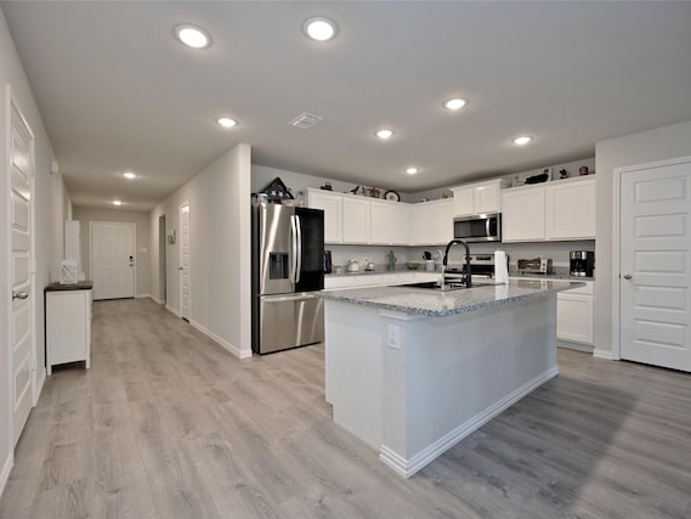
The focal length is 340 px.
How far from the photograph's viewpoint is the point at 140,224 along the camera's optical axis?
9.01 metres

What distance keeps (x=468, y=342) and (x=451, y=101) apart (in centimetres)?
191

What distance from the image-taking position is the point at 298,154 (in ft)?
13.8

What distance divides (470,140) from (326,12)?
94.8 inches

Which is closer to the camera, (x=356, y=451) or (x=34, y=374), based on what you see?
(x=356, y=451)

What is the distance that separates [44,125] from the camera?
10.7ft

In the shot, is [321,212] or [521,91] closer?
[521,91]

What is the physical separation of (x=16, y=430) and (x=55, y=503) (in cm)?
80

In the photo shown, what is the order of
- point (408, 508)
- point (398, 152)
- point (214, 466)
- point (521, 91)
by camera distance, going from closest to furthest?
point (408, 508) → point (214, 466) → point (521, 91) → point (398, 152)

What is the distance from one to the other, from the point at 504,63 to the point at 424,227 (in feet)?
12.5

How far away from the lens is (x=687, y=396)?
2.76 metres

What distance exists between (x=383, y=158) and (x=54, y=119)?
3.44 metres

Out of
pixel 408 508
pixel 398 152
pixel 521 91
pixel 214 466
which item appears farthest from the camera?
pixel 398 152

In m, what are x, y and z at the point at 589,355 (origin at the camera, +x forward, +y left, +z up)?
(3.88, -2.82, -1.11)

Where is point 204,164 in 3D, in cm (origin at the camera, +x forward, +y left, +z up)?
(467, 196, 131)

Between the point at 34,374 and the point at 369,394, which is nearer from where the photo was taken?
the point at 369,394

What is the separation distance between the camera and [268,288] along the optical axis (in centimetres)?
397

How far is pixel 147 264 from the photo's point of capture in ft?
29.7

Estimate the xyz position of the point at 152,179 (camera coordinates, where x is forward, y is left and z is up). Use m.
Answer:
(5.54, 3.19, 1.32)

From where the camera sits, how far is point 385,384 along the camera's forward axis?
6.20ft

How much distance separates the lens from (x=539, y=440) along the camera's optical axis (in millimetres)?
2111

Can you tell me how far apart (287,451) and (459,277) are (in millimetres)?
2785

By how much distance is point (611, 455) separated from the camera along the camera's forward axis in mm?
1951
